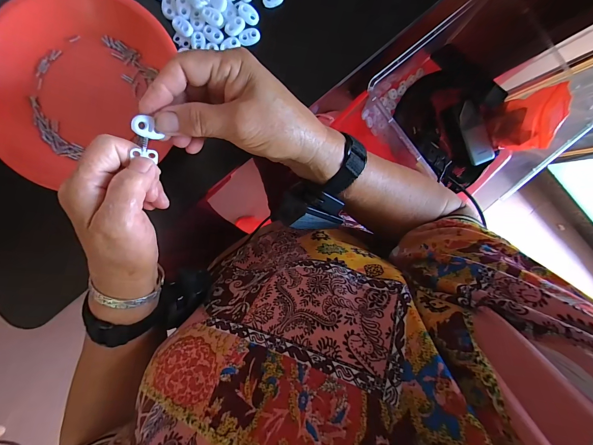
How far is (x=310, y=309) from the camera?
22.2 centimetres

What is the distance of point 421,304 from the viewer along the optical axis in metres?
0.207

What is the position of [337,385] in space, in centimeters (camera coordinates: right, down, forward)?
(2.6, 10.0, 18.1)

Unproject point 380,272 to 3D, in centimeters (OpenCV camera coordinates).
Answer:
(6.8, 4.0, 23.2)

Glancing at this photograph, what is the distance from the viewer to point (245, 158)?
0.334 m

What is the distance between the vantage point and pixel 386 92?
1.902ft

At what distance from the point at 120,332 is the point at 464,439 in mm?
241

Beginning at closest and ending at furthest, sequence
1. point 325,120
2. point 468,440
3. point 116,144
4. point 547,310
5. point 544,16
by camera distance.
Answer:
1. point 468,440
2. point 547,310
3. point 116,144
4. point 544,16
5. point 325,120

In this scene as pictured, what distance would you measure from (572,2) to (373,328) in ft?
2.102

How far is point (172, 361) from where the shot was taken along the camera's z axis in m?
0.228

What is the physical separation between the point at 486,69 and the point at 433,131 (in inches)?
6.42

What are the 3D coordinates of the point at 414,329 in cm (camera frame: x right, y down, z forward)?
(7.4, 6.7, 18.1)

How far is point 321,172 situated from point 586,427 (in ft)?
0.674

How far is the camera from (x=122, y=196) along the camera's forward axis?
0.189 meters

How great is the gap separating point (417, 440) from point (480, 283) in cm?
11.7

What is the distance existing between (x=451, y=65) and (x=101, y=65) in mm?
614

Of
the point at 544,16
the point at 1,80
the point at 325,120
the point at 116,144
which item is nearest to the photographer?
the point at 116,144

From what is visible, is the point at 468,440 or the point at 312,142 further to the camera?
the point at 312,142

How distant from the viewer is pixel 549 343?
0.521 feet

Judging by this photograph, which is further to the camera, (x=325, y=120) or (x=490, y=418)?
(x=325, y=120)

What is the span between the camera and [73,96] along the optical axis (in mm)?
310

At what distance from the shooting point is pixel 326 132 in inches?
9.19

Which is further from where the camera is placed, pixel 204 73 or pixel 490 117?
pixel 490 117
